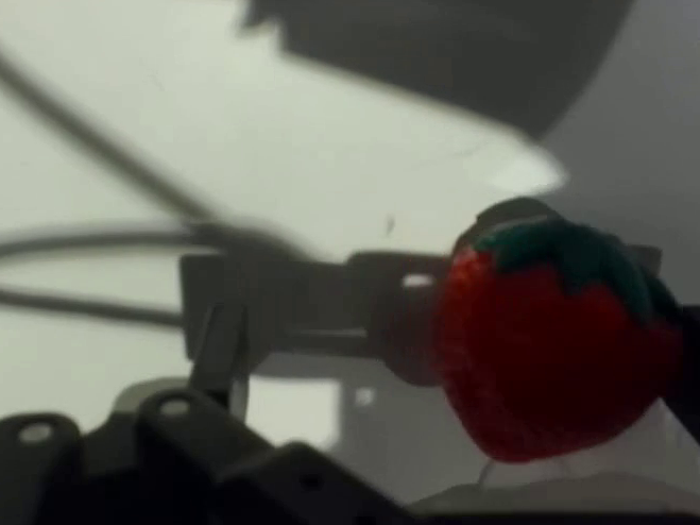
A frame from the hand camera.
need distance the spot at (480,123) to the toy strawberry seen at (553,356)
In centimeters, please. about 5.1 centimeters
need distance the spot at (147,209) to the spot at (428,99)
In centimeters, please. about 6.8 centimeters
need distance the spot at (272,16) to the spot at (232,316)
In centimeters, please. about 6.2 centimeters
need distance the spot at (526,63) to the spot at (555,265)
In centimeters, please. about 4.4 centimeters
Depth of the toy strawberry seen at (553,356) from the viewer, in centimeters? about 14.3 centimeters
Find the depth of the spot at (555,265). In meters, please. about 0.143 meters
